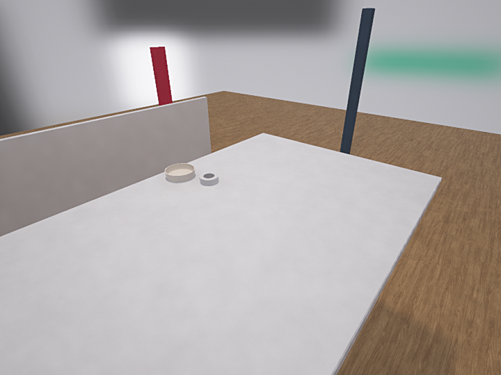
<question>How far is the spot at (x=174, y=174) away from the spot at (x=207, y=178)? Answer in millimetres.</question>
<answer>119</answer>
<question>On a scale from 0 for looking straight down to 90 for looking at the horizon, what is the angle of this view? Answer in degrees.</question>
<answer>61</answer>
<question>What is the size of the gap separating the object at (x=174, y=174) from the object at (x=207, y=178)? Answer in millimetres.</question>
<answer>26</answer>
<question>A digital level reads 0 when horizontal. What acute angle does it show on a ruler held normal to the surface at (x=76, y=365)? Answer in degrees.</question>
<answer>90</answer>
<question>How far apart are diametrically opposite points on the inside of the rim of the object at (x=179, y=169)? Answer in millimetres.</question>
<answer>83</answer>
